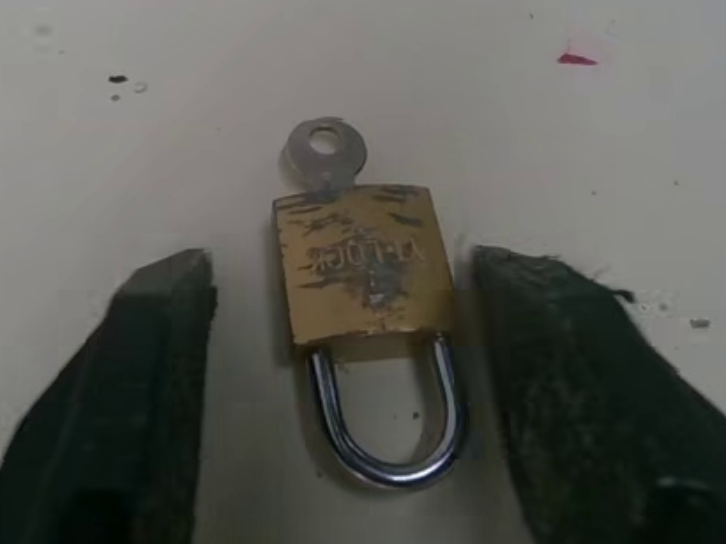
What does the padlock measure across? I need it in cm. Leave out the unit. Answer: 2.3
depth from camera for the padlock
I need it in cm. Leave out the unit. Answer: 9.7
